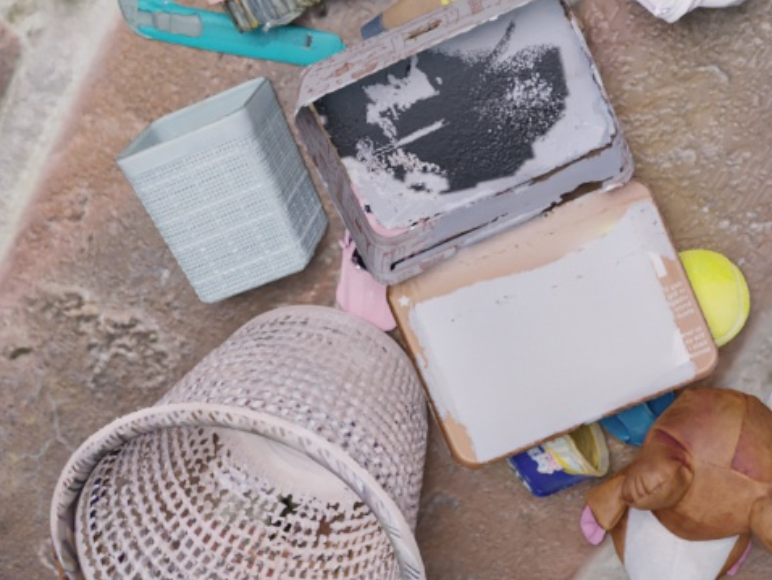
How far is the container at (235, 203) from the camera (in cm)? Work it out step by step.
Opposite edges: (188, 105), (263, 286)
Real size ≈ 12.5 cm
Apparent size = √((263 − 188)² + (286 − 105)²) = 196 px
Focal length ≈ 1480 px
Distance = focal length × real size ÷ apparent size = 1480 × 12.5 ÷ 196 = 94.4 cm
